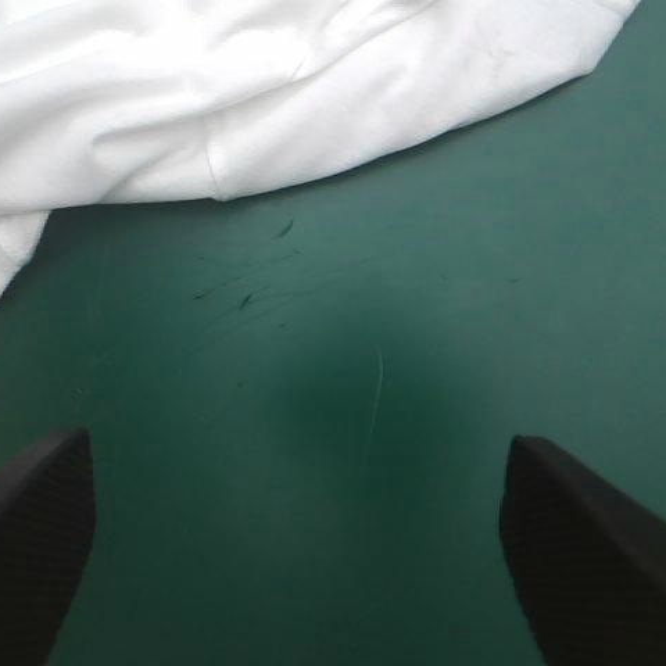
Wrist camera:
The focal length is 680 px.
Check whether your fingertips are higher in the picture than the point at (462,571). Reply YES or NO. YES.
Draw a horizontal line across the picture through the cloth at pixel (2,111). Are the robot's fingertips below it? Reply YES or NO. YES.
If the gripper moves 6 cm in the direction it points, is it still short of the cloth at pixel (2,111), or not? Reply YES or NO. YES.
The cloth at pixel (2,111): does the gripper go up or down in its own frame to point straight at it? Up.
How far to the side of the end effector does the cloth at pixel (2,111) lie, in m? Left: 0.103 m.
